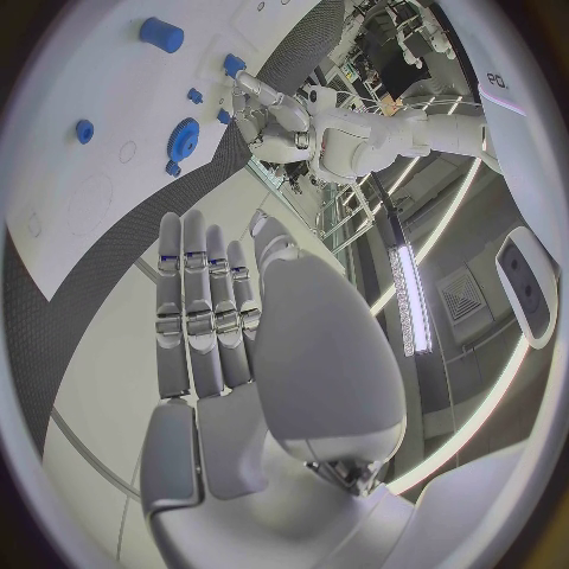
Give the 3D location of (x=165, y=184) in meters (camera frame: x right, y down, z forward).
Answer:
(-0.210, -0.148, 0.231)

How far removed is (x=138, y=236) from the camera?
0.245 m

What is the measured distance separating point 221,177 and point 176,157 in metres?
0.375

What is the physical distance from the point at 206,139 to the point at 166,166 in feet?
0.359

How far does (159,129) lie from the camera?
13.3cm

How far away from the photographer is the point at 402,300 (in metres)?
0.542

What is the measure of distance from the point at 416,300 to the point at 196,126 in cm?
78.0

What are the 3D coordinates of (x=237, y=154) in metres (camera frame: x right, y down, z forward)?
(-0.153, -0.382, 0.507)

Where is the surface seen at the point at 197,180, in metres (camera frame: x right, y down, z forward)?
(-0.218, -0.221, 0.363)

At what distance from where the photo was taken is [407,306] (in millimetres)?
523

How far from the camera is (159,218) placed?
297 millimetres

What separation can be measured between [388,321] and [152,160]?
2952mm

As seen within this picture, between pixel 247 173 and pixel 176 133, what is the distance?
1113 millimetres

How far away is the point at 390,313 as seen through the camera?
2251mm

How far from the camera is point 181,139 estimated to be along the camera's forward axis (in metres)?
0.175

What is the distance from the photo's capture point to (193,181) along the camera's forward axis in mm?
348

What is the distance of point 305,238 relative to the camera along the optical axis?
1283 mm
